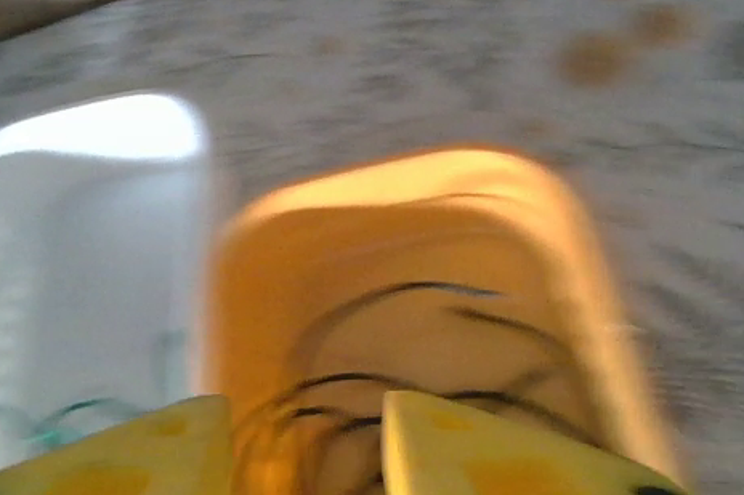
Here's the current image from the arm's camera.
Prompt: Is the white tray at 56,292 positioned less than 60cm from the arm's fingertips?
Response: Yep

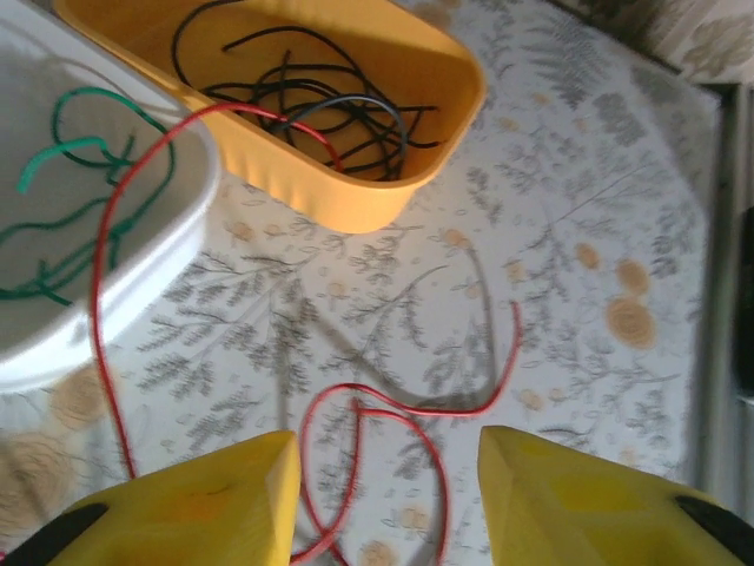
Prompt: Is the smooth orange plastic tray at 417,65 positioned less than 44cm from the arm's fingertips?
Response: Yep

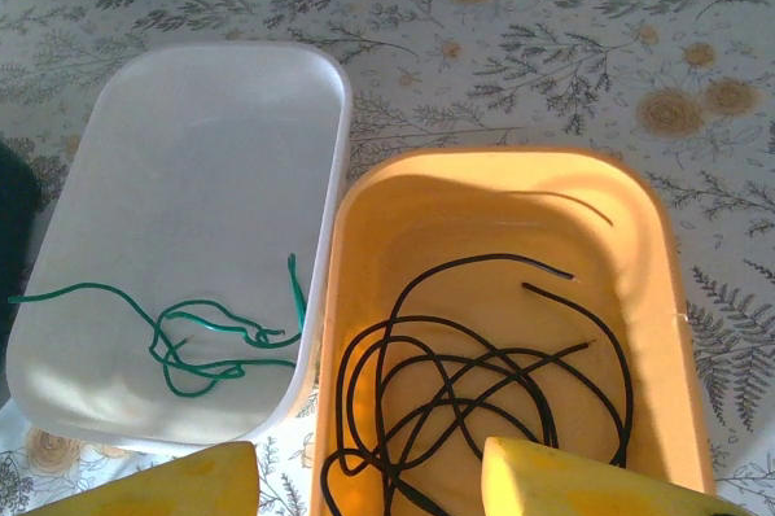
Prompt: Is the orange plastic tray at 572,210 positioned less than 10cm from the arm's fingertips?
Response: Nope

